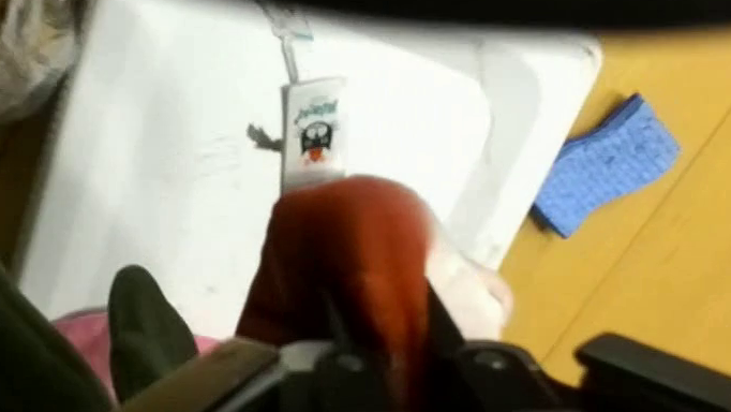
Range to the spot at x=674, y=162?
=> roughly 25.9 inches
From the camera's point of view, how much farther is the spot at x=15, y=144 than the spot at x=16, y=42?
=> roughly 7.4 inches
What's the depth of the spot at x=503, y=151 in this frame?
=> roughly 18.0 inches
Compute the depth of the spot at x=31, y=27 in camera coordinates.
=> roughly 13.9 inches
